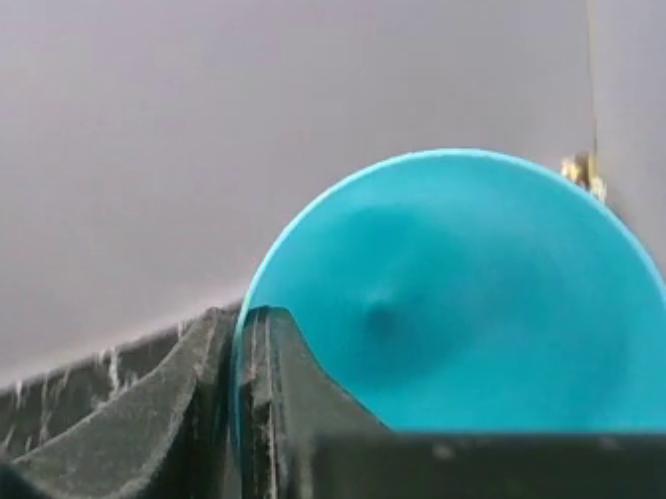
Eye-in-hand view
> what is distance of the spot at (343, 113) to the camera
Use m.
0.762 metres, roughly.
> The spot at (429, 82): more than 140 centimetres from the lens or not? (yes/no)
no
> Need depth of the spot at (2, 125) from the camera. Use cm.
About 69.1 centimetres from the camera.
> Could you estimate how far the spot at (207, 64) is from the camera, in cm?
Its depth is about 69.9 centimetres.
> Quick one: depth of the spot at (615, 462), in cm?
Depth: 3.5 centimetres.
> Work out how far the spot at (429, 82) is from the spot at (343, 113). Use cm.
That's roughly 8.8 centimetres.
